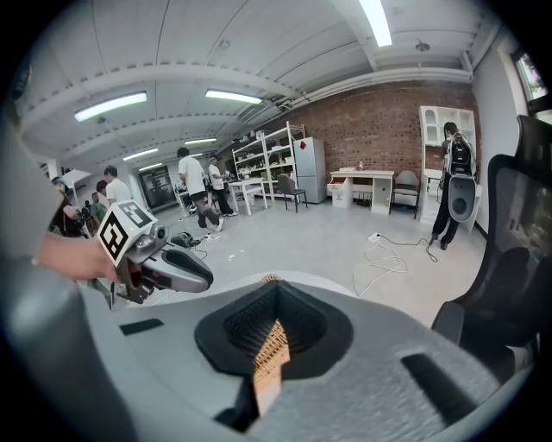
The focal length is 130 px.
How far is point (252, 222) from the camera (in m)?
2.649
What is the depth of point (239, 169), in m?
4.988
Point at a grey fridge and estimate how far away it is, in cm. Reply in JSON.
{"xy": [309, 157], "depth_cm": 266.1}
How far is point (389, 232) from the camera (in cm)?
147.7
